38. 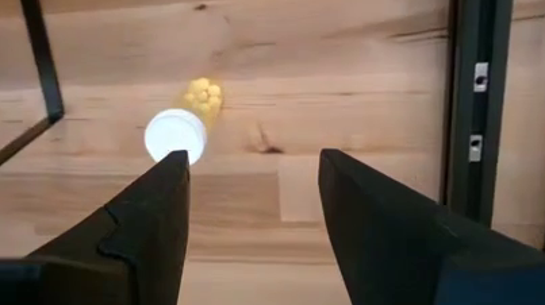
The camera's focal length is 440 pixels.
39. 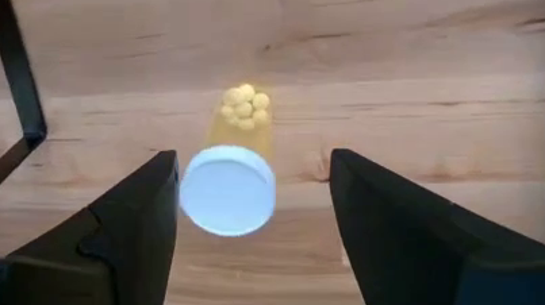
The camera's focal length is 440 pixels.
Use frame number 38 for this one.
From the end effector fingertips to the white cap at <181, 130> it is 8.5 centimetres.
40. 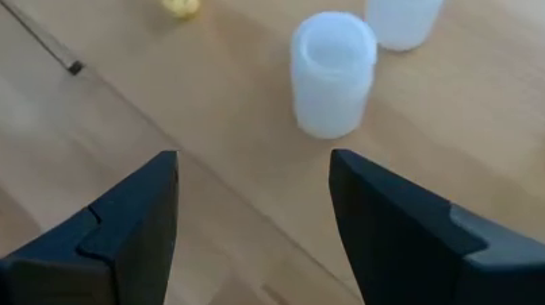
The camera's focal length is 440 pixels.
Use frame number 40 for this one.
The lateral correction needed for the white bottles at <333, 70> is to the right.
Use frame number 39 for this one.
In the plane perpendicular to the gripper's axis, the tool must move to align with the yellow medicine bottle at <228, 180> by 0.9 centimetres to the left and 0.8 centimetres down.
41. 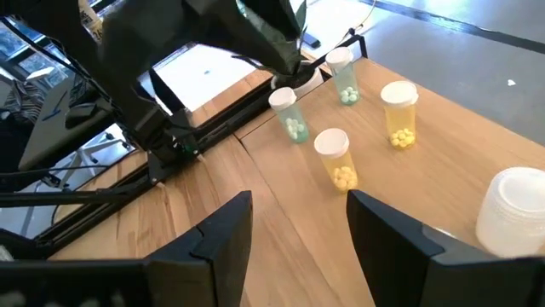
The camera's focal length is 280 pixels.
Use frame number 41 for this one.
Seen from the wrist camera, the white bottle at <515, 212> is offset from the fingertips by 11.4 centimetres to the right.
